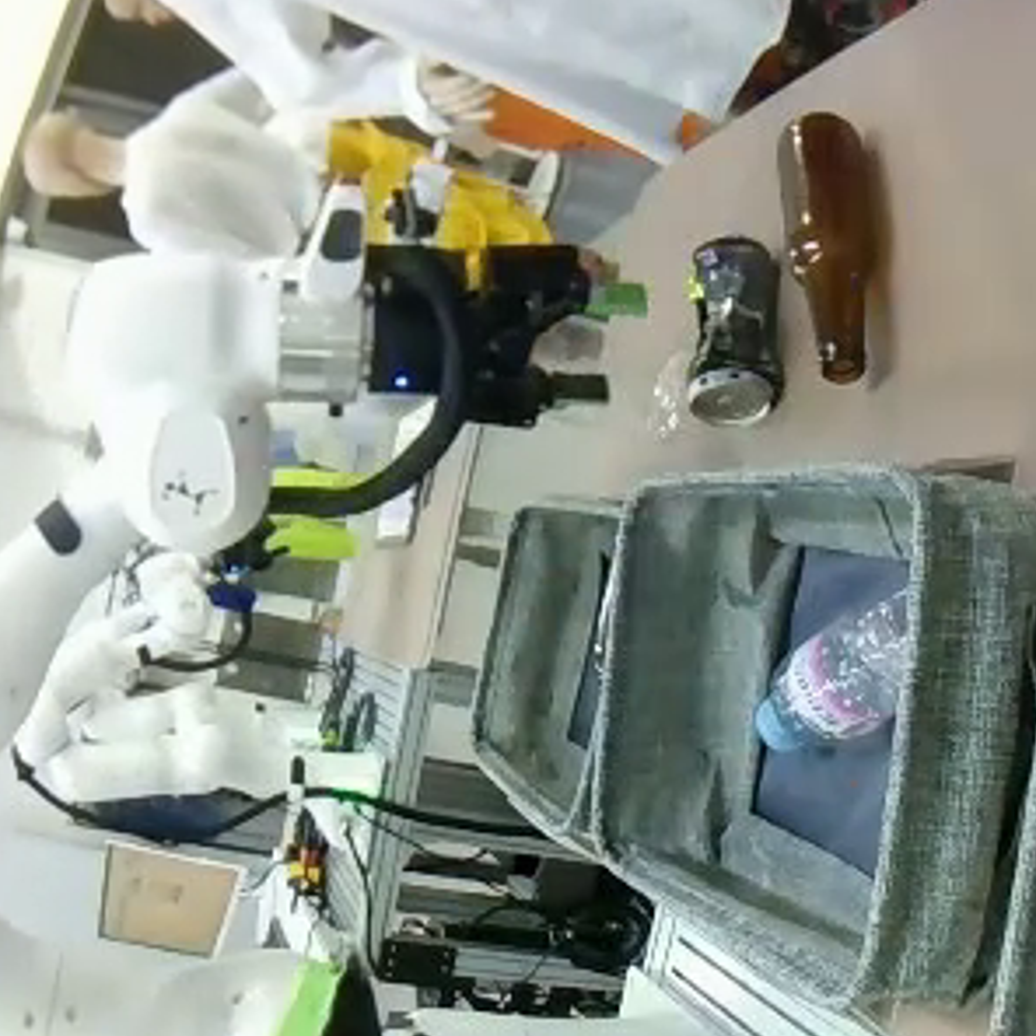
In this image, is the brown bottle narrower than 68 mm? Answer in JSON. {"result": true}
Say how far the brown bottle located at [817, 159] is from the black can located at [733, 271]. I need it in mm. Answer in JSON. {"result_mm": 120}
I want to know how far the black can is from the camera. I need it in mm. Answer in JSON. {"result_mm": 840}
